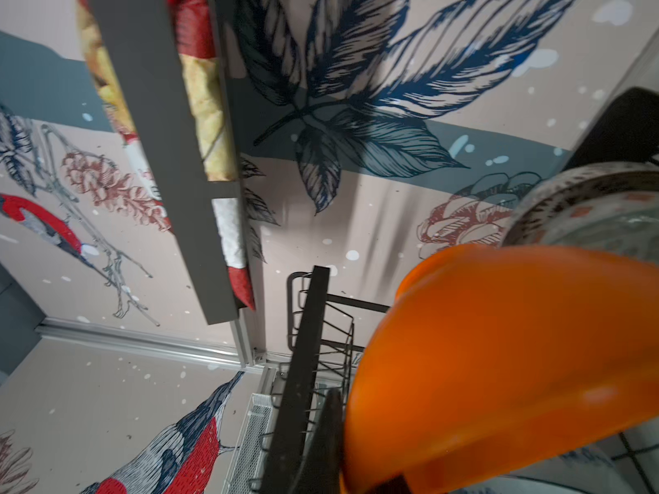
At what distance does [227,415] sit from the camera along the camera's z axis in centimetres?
68.9

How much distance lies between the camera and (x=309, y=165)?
15.25 inches

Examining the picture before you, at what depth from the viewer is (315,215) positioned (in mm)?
444

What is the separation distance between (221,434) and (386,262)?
542 mm

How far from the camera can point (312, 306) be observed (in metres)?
0.249

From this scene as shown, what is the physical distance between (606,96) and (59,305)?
1.090 meters

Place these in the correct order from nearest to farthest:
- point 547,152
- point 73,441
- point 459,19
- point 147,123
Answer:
point 147,123, point 459,19, point 547,152, point 73,441

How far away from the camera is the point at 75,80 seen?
14.37 inches

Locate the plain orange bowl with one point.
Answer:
(533, 350)

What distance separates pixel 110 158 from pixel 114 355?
54.6 centimetres

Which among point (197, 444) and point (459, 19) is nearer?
point (459, 19)

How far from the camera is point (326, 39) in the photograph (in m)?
0.287

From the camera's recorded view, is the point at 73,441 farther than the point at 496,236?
Yes

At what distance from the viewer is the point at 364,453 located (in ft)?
0.213

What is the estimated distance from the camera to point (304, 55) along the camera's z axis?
30.1 centimetres

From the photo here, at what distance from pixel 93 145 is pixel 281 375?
0.584 metres

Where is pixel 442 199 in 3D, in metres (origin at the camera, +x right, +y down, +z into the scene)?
(0.162, -0.062, 0.381)

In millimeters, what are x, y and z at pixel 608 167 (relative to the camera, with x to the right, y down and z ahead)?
(158, -42, 144)
